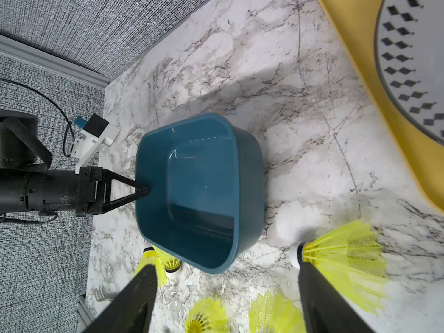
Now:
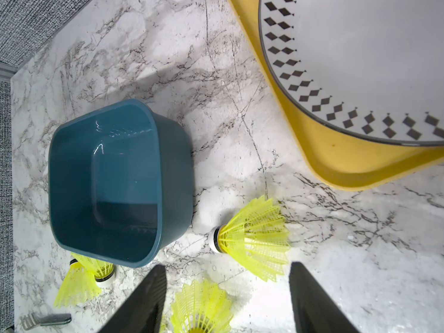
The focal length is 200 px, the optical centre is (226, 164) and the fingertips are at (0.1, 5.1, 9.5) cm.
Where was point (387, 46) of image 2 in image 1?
out of view
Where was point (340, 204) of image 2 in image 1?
out of view
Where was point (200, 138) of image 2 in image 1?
[283, 151]
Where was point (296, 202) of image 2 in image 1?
[398, 232]
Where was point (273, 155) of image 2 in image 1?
[371, 177]
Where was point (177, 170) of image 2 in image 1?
[253, 182]
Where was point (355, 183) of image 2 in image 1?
out of view
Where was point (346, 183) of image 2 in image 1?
out of view
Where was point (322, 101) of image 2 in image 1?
out of view
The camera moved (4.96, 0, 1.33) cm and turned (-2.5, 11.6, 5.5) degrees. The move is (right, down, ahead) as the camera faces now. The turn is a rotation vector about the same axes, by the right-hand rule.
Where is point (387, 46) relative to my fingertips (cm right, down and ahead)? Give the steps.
Same point in image 1: out of view, so can't triangulate
Depth by eye ≈ 14.9 cm
Right of the camera ≈ 12.1 cm
Down from the camera ≈ -8.2 cm
From the fingertips = (right, down, depth) − fingertips = (12.1, -8.2, 14.9) − (0.1, 5.1, 9.5) = (12.0, -13.3, 5.4) cm
Between the fingers? no
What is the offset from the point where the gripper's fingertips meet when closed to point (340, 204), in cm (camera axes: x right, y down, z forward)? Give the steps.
Same point in image 1: out of view, so can't triangulate
Depth by eye ≈ 17.2 cm
Right of the camera = (x − centre x) × depth / focal length = (340 − 226) × 17.2 / 200 = 9.8 cm
Down from the camera = (y − centre y) × depth / focal length = (204 − 164) × 17.2 / 200 = 3.4 cm
From the fingertips = (right, down, depth) − fingertips = (9.8, 3.4, 17.2) − (0.1, 5.1, 9.5) = (9.7, -1.7, 7.7) cm
Between the fingers? no
